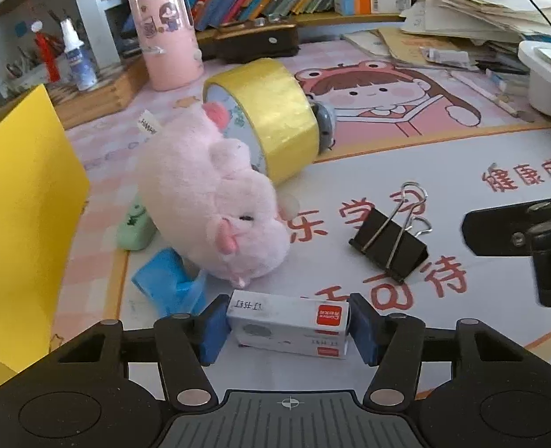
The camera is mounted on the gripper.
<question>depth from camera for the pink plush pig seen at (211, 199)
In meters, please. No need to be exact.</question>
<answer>approximately 0.16 metres</answer>
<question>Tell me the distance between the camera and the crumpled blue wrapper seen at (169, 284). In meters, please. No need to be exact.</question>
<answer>approximately 0.17 metres</answer>
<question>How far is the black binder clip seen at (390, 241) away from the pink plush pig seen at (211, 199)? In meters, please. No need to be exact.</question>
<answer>approximately 0.10 metres</answer>
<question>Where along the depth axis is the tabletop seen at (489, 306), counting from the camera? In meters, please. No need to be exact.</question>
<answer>approximately 0.15 metres</answer>
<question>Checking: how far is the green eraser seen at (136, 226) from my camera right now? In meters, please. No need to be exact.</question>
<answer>approximately 0.22 metres</answer>
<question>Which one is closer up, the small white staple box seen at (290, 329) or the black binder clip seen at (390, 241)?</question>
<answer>the small white staple box</answer>
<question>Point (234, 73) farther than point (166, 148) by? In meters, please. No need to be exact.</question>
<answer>approximately 0.03 metres</answer>
